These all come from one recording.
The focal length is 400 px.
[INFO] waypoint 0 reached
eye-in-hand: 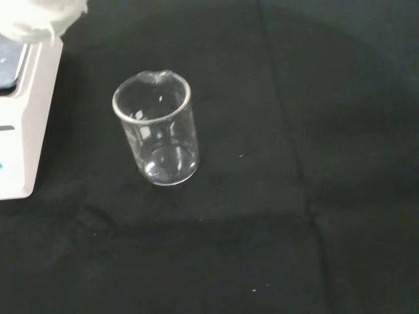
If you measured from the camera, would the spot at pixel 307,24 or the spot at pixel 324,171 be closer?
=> spot at pixel 324,171
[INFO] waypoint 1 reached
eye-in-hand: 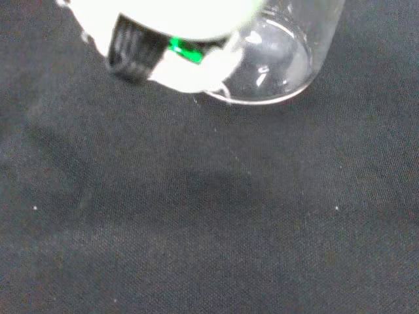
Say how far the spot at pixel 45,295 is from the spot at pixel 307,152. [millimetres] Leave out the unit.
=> 102
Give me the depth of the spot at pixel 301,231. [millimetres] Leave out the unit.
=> 135
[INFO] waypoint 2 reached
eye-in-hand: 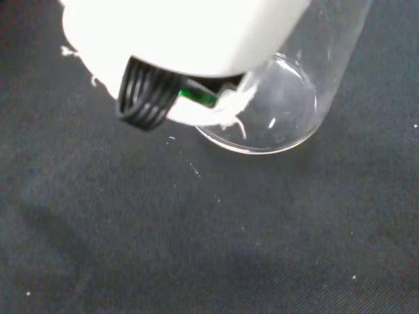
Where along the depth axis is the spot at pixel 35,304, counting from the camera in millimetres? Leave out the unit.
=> 123
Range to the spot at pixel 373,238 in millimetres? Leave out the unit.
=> 142
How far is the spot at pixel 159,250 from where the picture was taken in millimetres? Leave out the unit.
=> 136
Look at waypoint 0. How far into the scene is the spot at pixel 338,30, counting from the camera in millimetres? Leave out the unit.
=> 530
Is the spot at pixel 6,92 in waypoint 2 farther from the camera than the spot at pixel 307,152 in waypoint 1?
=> yes
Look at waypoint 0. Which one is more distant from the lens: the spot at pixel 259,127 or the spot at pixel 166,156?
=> spot at pixel 259,127
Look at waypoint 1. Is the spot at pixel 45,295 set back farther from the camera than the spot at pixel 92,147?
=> no
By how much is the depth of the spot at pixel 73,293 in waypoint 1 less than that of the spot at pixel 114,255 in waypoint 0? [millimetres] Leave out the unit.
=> 248
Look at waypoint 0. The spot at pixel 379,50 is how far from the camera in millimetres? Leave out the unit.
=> 505
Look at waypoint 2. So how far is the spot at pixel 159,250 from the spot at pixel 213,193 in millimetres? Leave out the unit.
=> 30
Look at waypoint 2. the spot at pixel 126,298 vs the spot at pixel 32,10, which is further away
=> spot at pixel 32,10
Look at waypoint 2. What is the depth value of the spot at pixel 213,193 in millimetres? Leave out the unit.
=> 152
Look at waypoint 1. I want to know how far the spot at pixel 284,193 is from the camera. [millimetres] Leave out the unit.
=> 142
